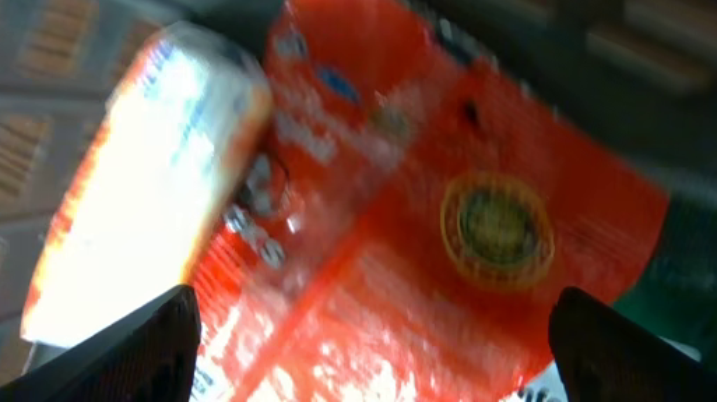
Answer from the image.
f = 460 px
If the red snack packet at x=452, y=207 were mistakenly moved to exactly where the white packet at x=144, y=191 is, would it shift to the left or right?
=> Left.
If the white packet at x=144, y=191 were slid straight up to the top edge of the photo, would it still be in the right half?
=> No.
